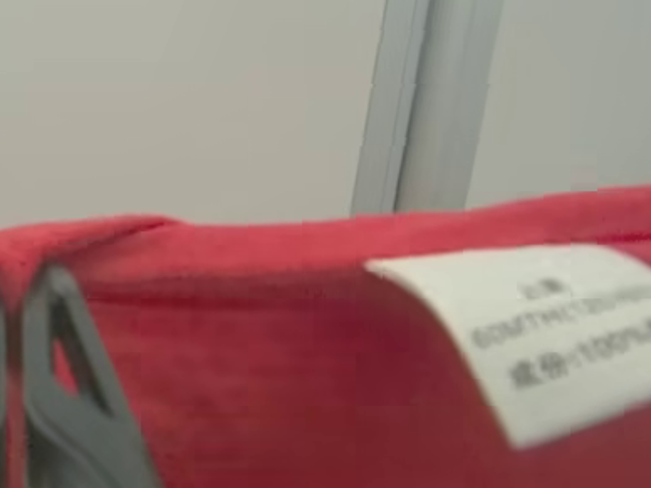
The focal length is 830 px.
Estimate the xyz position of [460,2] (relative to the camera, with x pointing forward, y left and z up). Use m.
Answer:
(0.526, -0.074, 0.140)

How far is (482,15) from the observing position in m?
0.532

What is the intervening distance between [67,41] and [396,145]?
20.2 centimetres

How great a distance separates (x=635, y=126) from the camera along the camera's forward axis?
22.84 inches

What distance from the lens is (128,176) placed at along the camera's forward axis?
16.93 inches

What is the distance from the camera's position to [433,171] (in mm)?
528

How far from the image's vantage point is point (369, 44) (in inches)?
19.56

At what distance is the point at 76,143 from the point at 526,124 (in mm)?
271

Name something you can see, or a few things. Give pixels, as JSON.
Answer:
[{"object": "white care label", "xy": [562, 337]}]

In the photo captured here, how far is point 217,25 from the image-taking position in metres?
0.451

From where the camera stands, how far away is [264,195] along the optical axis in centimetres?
46.9

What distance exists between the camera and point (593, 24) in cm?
55.9

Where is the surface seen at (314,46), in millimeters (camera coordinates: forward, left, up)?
(479, 6, 109)
